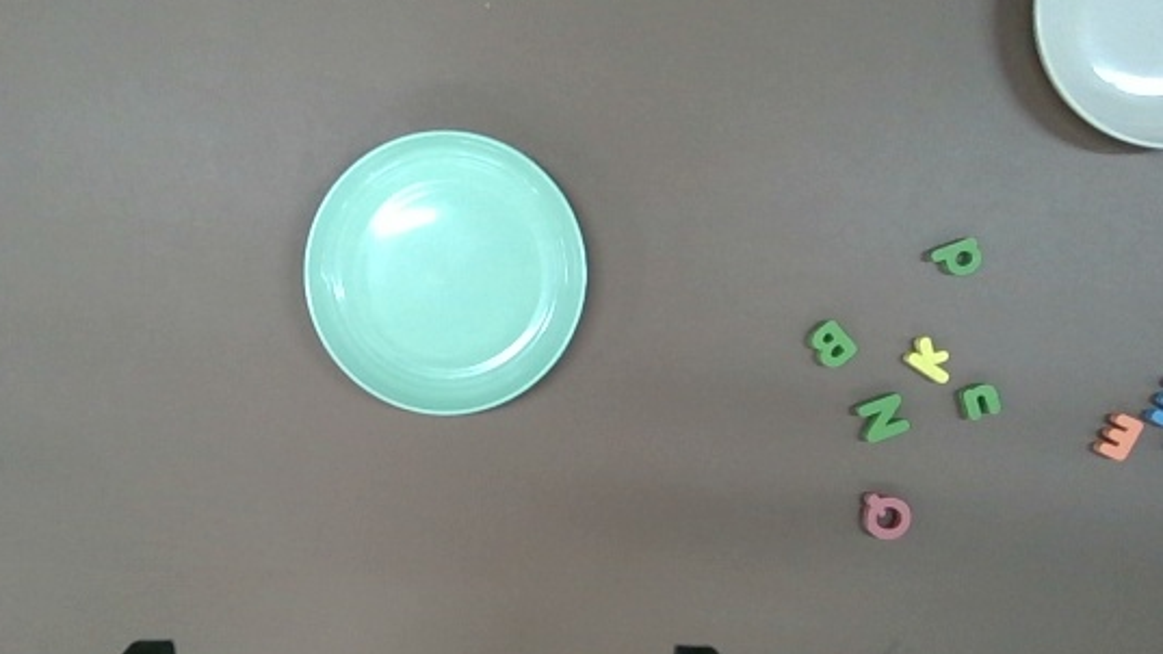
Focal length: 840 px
Q: How wide must the gripper open to fit around the green plate in cm?
A: 20 cm
Q: Depth estimate for the green plate, please. Use cm.
A: 61 cm
